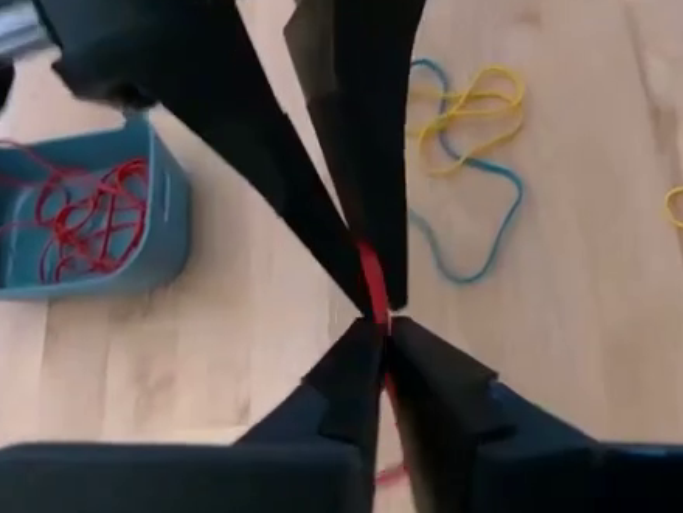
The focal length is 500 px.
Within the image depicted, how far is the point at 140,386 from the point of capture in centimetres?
29.8

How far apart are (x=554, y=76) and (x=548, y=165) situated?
0.057m

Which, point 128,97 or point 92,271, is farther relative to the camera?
point 92,271

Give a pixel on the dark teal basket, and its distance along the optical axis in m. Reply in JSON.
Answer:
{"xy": [48, 209], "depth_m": 0.339}

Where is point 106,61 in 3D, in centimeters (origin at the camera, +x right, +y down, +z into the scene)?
(-3.7, -3.1, 7.9)

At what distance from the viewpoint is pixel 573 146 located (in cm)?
28.4

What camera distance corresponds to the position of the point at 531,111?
0.294m

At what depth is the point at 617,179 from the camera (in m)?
0.275

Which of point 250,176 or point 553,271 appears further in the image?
point 553,271

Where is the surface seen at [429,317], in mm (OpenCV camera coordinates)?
(48, 33, 275)

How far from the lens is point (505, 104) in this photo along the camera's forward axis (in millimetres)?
298

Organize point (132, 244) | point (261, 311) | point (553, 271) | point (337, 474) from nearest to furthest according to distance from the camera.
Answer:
1. point (337, 474)
2. point (553, 271)
3. point (261, 311)
4. point (132, 244)

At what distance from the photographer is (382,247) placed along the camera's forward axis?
0.111 m

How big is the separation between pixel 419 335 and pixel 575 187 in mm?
222

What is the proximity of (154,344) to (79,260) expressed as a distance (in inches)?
3.07

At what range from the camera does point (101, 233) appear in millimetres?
325

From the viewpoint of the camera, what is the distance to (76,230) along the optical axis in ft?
1.080

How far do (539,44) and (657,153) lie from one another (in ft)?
0.310
